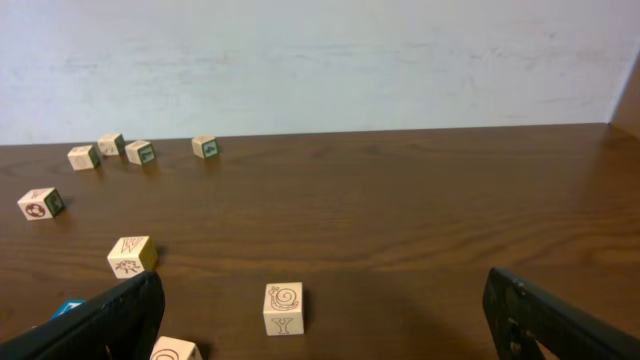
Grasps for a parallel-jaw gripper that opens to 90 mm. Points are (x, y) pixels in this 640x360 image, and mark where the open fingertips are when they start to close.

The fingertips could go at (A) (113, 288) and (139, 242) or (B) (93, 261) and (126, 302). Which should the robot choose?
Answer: A

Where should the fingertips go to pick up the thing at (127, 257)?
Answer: [[101, 276], [169, 249]]

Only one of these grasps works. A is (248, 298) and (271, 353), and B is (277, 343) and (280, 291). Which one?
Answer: B

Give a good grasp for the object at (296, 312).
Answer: [[254, 317], [317, 312]]

